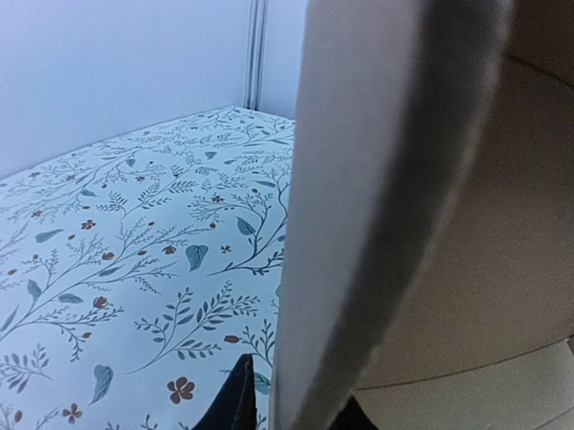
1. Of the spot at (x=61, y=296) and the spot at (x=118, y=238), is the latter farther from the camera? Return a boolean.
true
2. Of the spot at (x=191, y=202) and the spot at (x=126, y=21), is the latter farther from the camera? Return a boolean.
true
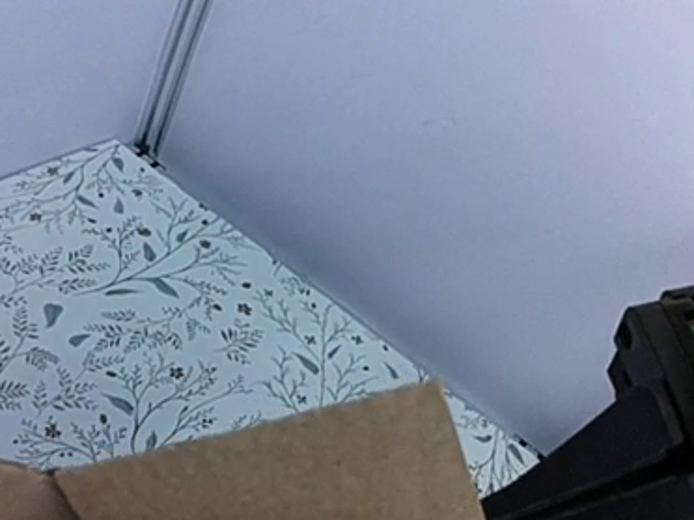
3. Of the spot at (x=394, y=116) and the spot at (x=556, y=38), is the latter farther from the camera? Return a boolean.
false
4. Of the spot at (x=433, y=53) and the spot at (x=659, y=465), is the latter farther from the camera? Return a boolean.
false
